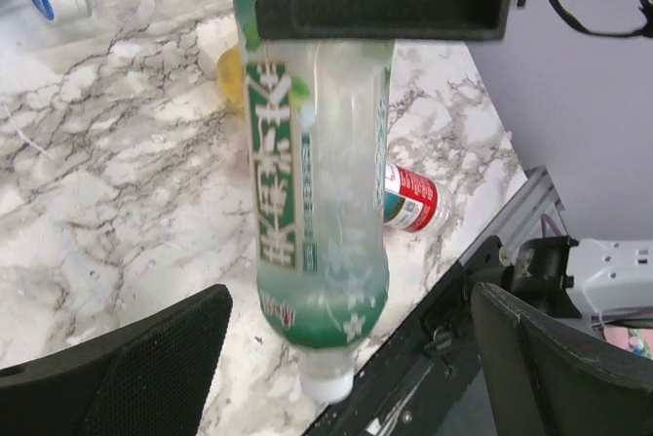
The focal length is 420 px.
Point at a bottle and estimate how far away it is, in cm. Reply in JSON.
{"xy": [316, 82], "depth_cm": 15.2}
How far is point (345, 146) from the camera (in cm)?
16.5
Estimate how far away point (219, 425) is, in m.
0.33
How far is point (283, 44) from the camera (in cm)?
14.7
